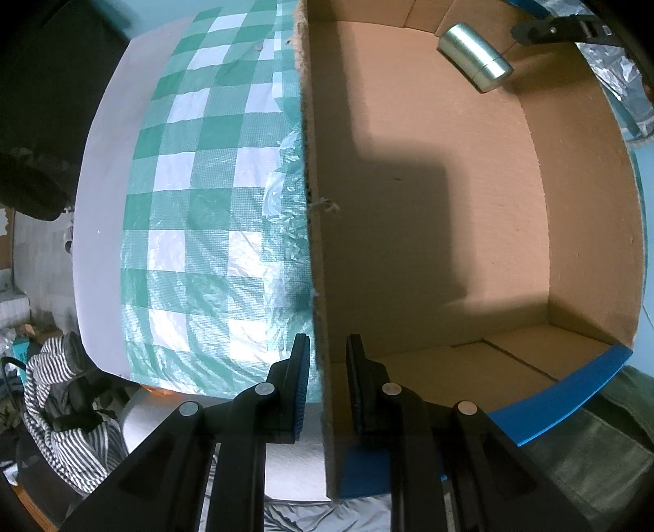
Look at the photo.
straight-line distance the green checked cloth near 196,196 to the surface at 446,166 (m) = 0.231
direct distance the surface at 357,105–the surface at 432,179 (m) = 0.092
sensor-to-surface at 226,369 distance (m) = 0.224
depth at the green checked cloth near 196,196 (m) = 0.205
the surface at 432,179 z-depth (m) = 0.191
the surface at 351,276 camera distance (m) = 0.195
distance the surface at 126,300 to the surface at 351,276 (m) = 0.244
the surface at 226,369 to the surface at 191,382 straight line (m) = 0.049
